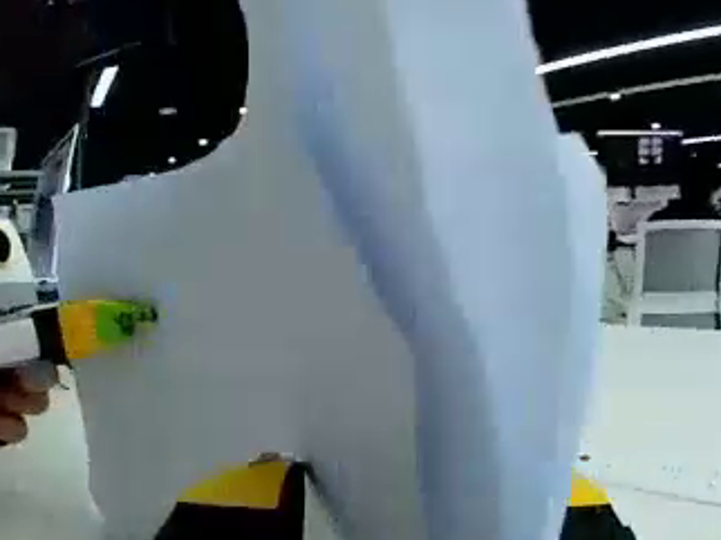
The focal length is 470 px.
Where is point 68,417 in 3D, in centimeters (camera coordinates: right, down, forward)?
(-33.1, 16.8, 43.9)

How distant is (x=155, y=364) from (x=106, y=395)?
0.147 ft

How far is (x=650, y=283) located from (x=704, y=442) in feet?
5.489

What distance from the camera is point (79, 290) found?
22.9 centimetres

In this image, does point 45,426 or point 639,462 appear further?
point 45,426

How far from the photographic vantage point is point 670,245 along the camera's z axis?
5.321ft

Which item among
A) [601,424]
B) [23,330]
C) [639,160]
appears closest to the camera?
[23,330]

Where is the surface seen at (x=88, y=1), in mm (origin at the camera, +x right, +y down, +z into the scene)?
(-501, -474, 644)

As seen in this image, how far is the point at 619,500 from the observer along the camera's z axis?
24.8 centimetres

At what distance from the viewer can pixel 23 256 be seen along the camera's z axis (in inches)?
10.12

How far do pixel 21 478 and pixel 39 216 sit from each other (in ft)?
2.166

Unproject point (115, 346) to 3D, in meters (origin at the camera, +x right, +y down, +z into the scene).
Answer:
(-0.130, 0.041, 0.224)

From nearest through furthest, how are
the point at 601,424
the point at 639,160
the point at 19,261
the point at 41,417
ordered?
the point at 19,261 < the point at 601,424 < the point at 41,417 < the point at 639,160

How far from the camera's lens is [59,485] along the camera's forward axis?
0.290 m

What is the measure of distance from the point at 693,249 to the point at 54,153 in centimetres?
212.6

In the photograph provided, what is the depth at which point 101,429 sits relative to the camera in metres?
0.230

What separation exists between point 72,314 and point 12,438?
12.3cm

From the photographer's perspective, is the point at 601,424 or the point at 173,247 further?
the point at 601,424

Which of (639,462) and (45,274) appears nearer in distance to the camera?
(639,462)

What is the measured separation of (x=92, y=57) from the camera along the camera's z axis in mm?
676

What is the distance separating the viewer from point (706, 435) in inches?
11.95

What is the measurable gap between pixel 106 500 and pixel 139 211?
17.6cm

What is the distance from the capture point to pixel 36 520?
0.231 m
